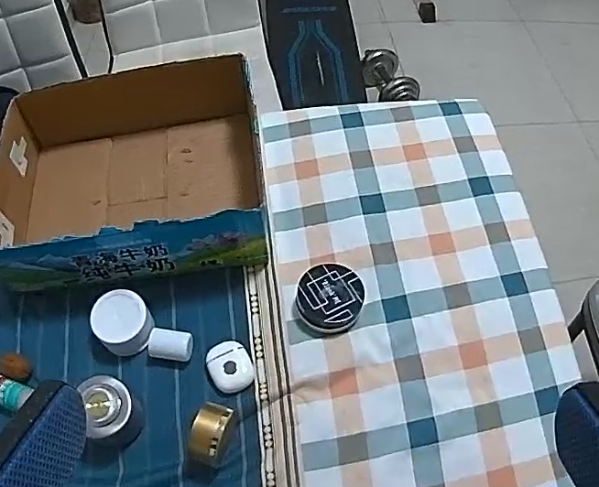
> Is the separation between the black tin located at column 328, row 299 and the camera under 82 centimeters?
yes
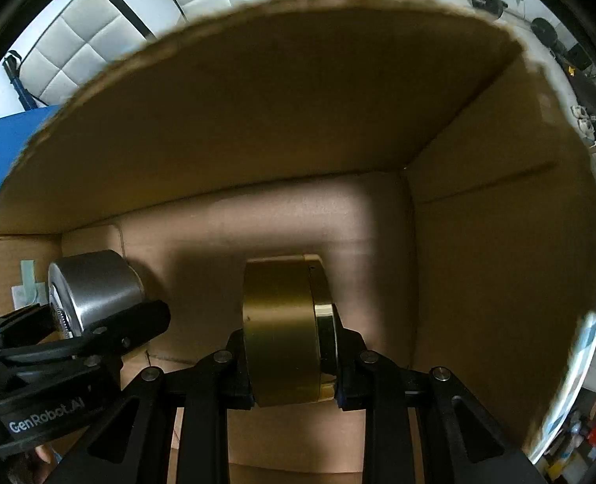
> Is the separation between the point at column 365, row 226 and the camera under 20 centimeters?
yes
